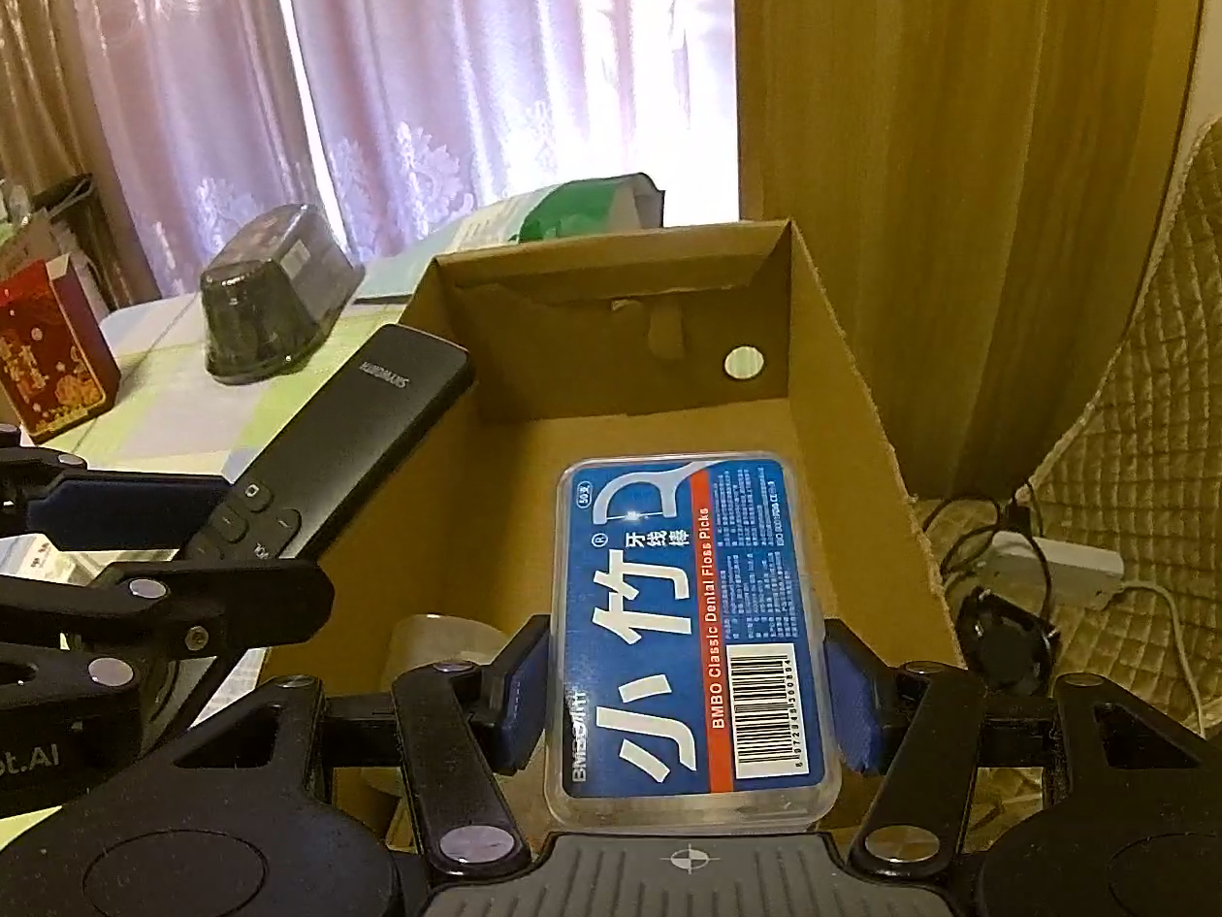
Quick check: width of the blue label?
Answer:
43 mm
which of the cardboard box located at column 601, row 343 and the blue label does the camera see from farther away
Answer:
The cardboard box
